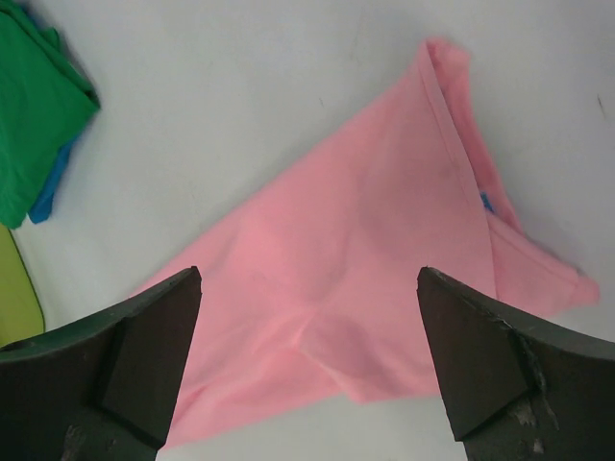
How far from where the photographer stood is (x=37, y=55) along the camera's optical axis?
446mm

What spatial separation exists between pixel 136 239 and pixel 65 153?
0.16 meters

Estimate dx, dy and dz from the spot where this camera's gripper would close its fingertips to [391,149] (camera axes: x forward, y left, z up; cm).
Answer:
(12.2, -6.0, 7.4)

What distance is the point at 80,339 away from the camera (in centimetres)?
7.8

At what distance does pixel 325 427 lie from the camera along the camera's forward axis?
339mm

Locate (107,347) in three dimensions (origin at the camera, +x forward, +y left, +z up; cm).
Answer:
(8.2, 4.4, -2.6)

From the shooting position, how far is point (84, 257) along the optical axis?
53.0cm

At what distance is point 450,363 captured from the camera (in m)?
0.12

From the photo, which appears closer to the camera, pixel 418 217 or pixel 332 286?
pixel 418 217

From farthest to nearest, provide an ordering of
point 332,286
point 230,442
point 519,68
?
point 230,442 → point 332,286 → point 519,68

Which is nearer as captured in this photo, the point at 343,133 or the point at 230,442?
the point at 343,133

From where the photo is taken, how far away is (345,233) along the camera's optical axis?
299mm

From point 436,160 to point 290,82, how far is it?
0.14 meters

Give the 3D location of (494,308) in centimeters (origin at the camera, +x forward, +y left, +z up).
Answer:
(9.7, -4.8, -2.1)

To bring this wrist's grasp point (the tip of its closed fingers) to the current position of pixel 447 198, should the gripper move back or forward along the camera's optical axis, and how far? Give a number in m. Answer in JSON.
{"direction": "forward", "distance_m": 0.107}

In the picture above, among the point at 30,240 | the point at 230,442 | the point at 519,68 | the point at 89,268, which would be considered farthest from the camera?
the point at 30,240

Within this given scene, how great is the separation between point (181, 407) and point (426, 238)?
354 mm

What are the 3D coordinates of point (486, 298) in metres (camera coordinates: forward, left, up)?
(0.107, -0.050, -0.020)

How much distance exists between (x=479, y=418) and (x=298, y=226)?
237mm

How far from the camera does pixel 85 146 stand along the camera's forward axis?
0.49 metres

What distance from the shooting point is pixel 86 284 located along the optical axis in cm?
53.7

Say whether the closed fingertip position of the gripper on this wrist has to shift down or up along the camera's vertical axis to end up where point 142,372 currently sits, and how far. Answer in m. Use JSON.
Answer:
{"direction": "down", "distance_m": 0.021}

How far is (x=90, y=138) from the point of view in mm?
479

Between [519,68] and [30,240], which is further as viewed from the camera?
[30,240]

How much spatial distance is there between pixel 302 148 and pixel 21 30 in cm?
40.0

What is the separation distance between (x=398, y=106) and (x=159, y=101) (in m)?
0.26

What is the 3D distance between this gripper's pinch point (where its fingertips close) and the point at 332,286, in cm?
16.7
